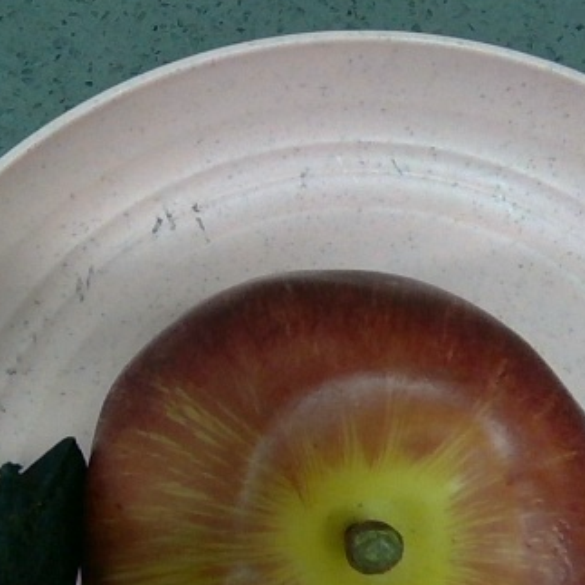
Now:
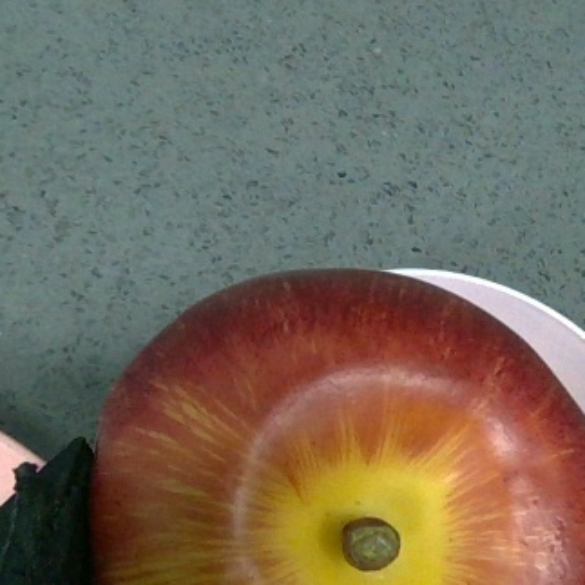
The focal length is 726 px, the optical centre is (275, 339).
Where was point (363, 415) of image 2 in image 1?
moved
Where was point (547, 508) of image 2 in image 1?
moved
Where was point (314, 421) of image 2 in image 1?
moved
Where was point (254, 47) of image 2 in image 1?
out of view
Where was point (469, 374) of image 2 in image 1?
moved
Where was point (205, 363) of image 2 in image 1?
moved
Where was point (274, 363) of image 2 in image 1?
moved
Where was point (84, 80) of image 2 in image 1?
out of view
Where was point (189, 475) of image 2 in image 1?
moved
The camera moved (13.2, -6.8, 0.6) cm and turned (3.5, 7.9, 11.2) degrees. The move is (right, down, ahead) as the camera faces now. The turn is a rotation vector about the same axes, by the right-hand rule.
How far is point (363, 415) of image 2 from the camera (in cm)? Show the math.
Match in image 1: it moved, so can't triangulate
Depth by eye ~ 8.5 cm
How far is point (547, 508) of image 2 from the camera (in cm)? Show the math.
Match in image 1: it moved, so can't triangulate
Depth by eye ~ 8.4 cm
